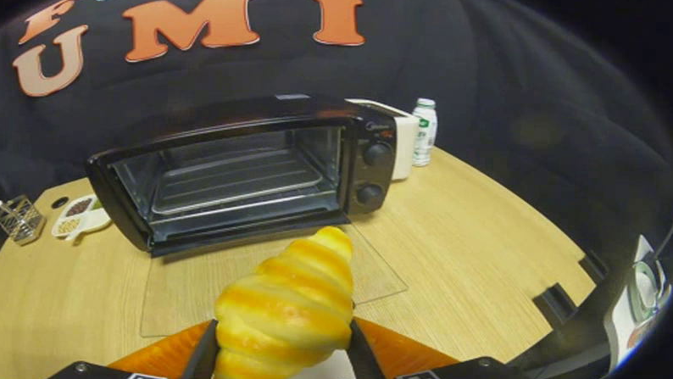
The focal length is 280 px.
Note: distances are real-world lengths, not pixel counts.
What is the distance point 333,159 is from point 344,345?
30.5 centimetres

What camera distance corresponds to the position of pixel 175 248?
322 mm

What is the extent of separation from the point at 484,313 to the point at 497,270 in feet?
0.341

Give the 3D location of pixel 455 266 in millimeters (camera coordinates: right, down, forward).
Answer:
(175, 116, 356)

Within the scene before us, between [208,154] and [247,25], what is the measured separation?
478 millimetres

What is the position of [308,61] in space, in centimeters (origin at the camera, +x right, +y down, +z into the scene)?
(-6.2, -45.9, 77.3)

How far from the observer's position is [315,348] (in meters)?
0.105

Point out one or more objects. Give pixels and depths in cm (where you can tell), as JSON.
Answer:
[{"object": "small wire basket", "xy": [19, 219]}, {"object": "wooden table", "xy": [471, 253], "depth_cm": 38.8}, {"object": "black toaster oven", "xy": [242, 172], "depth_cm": 45.9}, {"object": "small white bottle", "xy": [425, 133]}, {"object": "white dish", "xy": [80, 216], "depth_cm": 38.3}, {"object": "golden croissant", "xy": [286, 312], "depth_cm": 10.5}]

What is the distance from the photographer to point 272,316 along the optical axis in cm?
10.4

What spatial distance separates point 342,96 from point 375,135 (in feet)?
1.995

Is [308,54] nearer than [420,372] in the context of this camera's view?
No

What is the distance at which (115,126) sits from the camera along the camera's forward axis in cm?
63.8

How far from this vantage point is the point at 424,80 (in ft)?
3.065

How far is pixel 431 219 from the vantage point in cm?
46.1

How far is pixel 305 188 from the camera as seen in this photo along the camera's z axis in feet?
1.379

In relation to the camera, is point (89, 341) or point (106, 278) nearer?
point (89, 341)

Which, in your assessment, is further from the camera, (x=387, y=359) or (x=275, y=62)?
(x=275, y=62)

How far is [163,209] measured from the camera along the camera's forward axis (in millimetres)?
325
